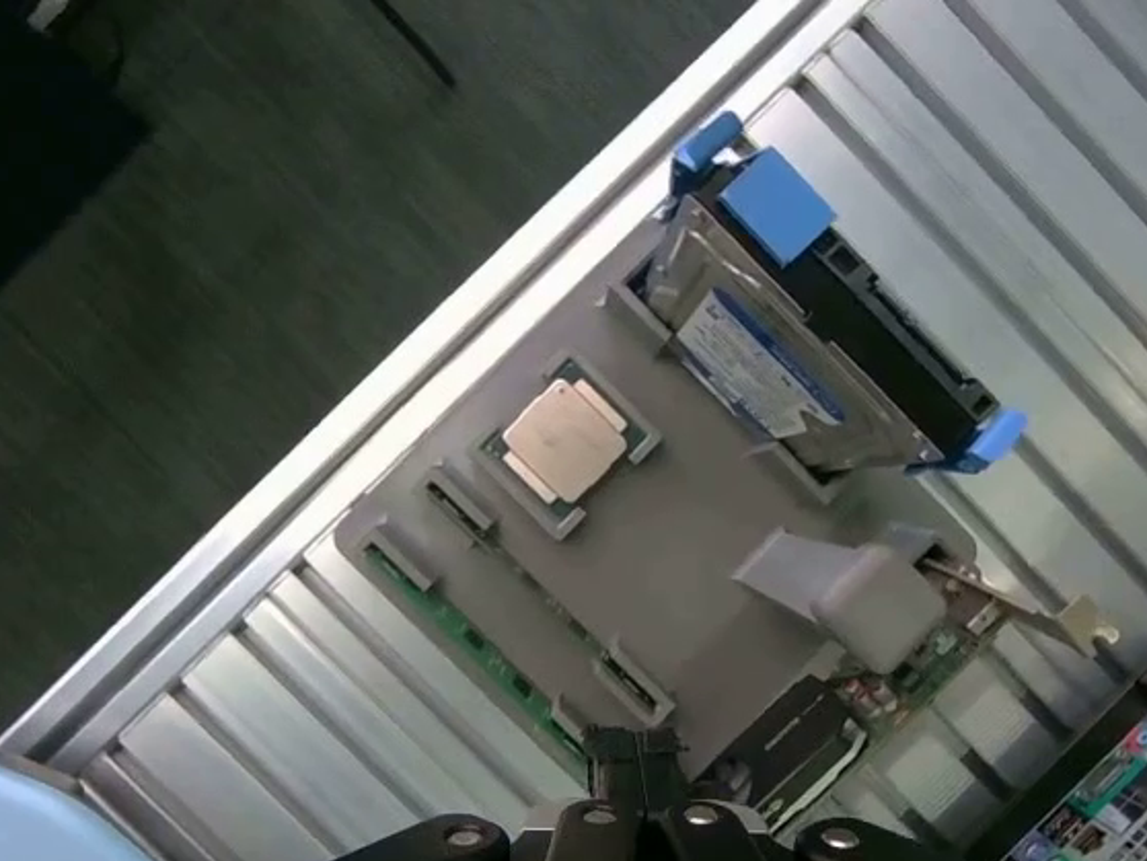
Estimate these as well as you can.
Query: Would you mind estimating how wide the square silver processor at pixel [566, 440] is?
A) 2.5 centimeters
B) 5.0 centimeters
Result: B
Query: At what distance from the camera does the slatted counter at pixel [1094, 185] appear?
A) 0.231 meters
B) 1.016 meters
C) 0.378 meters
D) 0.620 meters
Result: C
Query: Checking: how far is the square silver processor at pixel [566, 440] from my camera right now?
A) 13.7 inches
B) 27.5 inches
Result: A
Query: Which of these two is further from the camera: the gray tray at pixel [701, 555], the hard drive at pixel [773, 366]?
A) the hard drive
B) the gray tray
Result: B
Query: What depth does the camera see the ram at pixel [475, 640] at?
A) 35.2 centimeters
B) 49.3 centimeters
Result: A
